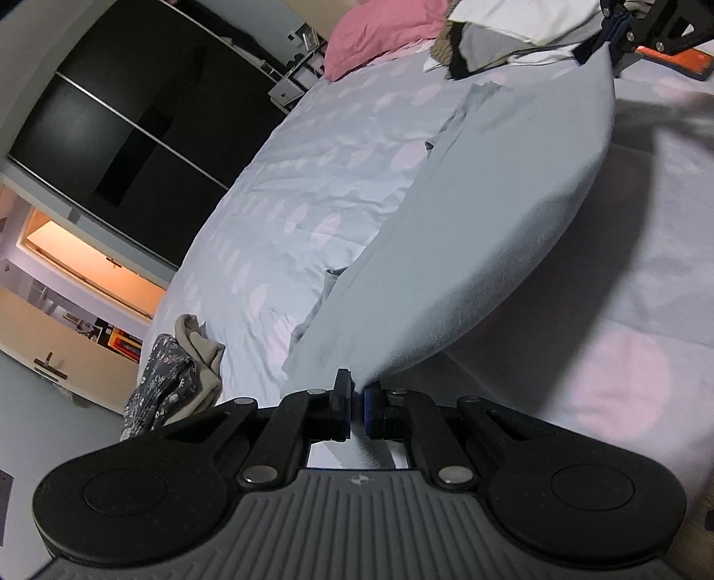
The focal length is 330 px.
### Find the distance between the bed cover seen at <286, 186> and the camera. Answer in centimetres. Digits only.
78.8

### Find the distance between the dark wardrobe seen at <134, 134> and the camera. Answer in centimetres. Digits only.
175.3

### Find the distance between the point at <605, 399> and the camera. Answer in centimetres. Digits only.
15.7

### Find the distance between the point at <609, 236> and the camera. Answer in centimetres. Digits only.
19.7

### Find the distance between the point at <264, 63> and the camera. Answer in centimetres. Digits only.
205.1

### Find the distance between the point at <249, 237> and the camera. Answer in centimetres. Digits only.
78.2

